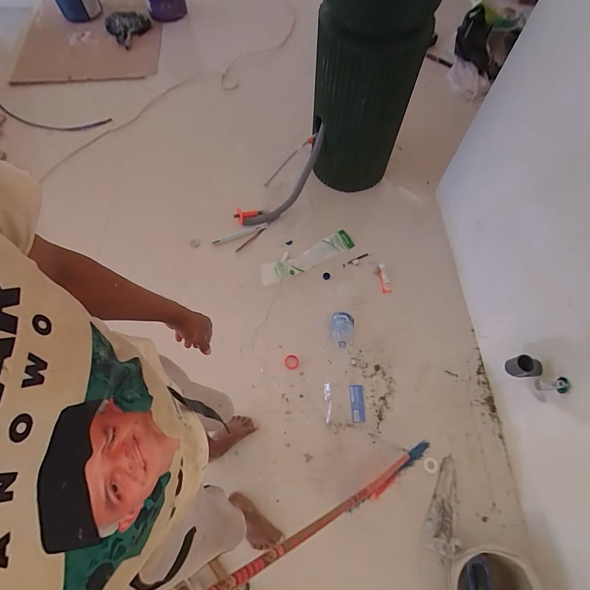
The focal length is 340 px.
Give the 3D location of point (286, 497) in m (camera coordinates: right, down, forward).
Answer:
(-0.030, 0.710, 1.193)

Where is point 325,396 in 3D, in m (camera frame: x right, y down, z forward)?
(0.122, 0.400, 1.345)

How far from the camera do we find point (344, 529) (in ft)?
3.910

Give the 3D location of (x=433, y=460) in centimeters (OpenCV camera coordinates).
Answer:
(50.6, 60.5, 124.2)

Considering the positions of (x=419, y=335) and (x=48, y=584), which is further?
(x=419, y=335)

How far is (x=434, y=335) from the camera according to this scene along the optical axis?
1.462 m

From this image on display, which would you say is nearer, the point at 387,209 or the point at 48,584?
the point at 48,584

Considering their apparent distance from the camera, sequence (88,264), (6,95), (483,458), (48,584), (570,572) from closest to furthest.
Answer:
(48,584), (88,264), (570,572), (483,458), (6,95)

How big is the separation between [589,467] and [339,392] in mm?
790

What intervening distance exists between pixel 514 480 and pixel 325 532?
696 millimetres

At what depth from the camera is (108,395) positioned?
0.898 ft

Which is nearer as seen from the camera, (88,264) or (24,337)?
(24,337)

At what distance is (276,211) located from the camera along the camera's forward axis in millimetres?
1708

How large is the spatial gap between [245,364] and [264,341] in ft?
0.406

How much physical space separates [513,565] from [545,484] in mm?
271

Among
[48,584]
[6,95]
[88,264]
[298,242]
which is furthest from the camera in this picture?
[6,95]

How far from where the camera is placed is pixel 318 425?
1.313m

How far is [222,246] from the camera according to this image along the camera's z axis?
1628 mm

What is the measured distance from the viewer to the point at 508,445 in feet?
4.096

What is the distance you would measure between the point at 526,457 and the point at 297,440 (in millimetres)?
802

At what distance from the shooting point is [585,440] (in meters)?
1.025

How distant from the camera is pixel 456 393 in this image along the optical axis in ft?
4.426

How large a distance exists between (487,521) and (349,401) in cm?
59.1
